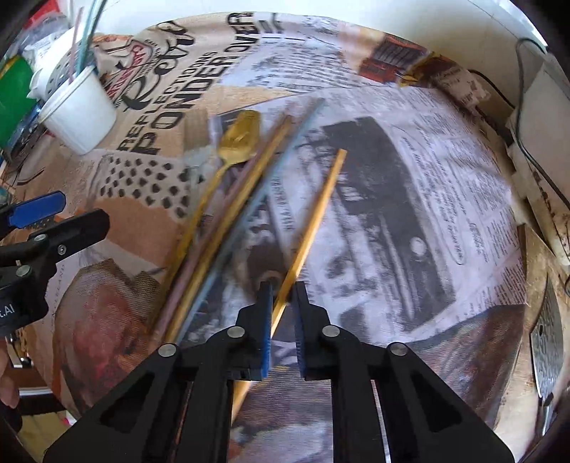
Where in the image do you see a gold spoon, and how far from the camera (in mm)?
[239, 136], 154 mm

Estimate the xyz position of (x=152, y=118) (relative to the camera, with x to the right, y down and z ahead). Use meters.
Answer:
(-0.140, -0.129, 0.189)

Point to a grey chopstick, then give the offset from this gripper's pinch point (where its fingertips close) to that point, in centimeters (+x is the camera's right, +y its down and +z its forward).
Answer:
(249, 209), offset (-2.0, -5.3, 1.2)

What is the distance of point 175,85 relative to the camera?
0.21m

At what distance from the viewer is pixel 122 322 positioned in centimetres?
12.3

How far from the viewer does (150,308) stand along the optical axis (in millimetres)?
126

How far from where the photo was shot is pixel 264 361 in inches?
2.65

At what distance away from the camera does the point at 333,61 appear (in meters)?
0.21

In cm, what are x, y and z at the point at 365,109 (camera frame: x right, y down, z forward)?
(8.3, -12.1, 17.6)

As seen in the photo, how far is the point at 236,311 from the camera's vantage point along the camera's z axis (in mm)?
124

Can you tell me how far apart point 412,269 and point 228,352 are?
0.12m

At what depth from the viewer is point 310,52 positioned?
22.2 centimetres

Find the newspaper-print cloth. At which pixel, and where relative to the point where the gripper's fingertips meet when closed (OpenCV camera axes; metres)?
[427,228], offset (0.108, -0.042, 0.006)

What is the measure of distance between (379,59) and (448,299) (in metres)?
0.32

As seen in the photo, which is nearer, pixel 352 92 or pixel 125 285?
pixel 125 285

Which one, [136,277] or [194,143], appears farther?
[194,143]

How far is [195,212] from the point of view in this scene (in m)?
0.14

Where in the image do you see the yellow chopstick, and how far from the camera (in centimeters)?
[313,221], 13.9 centimeters

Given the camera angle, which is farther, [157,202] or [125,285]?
[157,202]

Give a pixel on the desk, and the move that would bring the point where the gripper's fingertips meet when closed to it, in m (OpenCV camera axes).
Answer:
[409,177], offset (0.102, -0.082, 0.019)

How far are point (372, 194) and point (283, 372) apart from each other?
131 mm

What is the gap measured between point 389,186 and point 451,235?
6.5 cm
